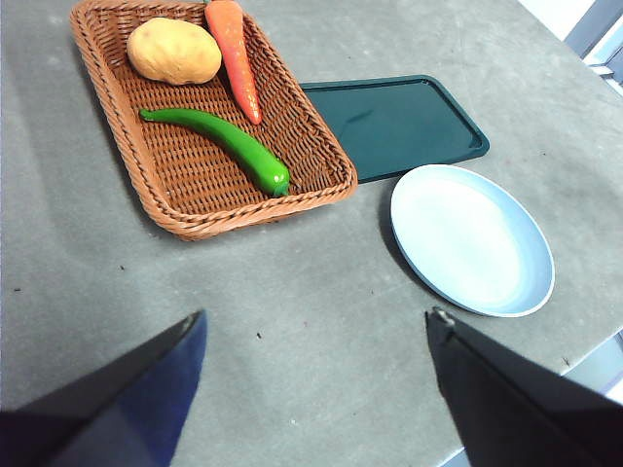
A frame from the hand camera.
Suppose the picture were reflected as in a mirror. Where would the gripper sit relative to the green pepper at (223, 142), left or right?
=> left
If this image were split down the middle into two tiles, which tile would lack the yellow-orange fruit at (173, 53), right or left?
=> right
